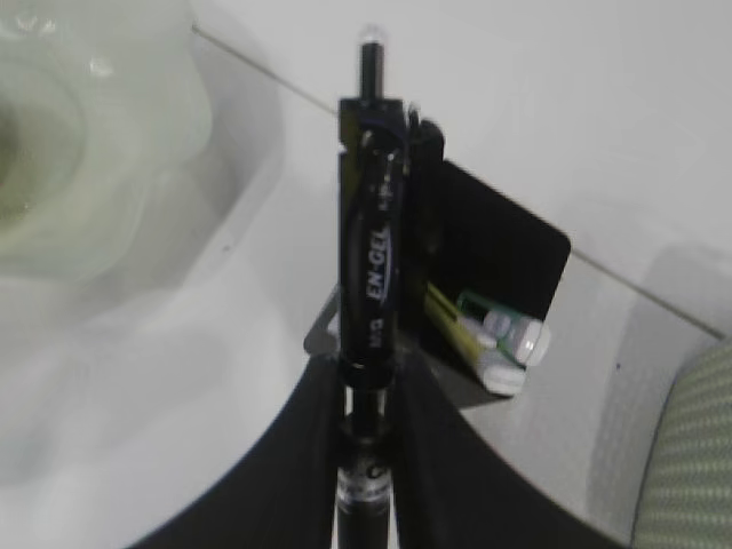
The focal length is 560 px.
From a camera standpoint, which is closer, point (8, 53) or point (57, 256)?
point (57, 256)

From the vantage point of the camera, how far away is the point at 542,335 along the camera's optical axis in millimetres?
191

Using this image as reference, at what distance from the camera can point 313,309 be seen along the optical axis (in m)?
0.301

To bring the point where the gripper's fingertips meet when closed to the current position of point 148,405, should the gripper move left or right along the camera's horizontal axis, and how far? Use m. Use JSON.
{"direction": "left", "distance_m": 0.103}

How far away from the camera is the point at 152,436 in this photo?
0.864 feet

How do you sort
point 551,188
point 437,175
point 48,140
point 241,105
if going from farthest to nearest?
point 551,188, point 241,105, point 48,140, point 437,175

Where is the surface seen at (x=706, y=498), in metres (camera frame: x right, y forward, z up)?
(0.148, 0.248, -0.108)

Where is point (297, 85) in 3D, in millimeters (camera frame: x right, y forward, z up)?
(-43, 346, 103)

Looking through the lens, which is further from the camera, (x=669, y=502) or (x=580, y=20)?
(x=580, y=20)

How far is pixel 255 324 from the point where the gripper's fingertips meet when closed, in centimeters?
18.0

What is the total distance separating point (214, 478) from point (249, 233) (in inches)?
4.88

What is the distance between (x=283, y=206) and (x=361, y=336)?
0.735ft

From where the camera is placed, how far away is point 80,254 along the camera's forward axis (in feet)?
0.927

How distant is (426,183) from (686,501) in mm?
190

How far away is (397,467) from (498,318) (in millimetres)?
130

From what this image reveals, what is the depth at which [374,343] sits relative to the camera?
10.2 centimetres

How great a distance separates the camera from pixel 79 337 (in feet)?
0.889

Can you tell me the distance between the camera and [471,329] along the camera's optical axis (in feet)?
0.730

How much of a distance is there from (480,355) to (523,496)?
13.7 cm

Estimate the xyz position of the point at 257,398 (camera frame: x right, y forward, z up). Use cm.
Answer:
(-5.5, 27.9, -7.3)

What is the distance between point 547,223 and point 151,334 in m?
0.194

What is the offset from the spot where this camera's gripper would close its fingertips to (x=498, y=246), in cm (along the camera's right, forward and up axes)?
(5.8, 12.5, 2.8)

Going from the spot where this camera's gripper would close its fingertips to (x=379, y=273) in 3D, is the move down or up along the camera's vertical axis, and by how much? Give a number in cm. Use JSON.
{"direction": "up", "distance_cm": 2.2}

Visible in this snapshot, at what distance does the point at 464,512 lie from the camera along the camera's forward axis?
0.065m

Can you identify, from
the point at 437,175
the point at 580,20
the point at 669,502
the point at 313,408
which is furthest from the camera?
the point at 580,20

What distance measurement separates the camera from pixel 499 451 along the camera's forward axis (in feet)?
0.976
